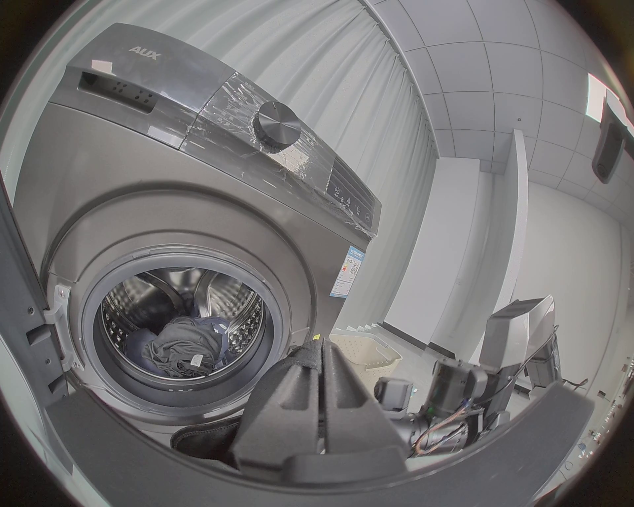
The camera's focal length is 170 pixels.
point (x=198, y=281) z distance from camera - 42 cm
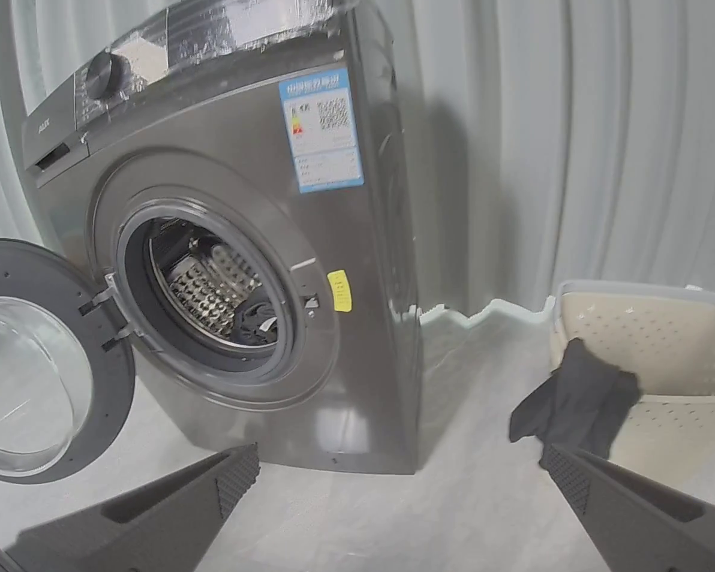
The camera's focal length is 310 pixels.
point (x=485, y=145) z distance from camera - 75 cm
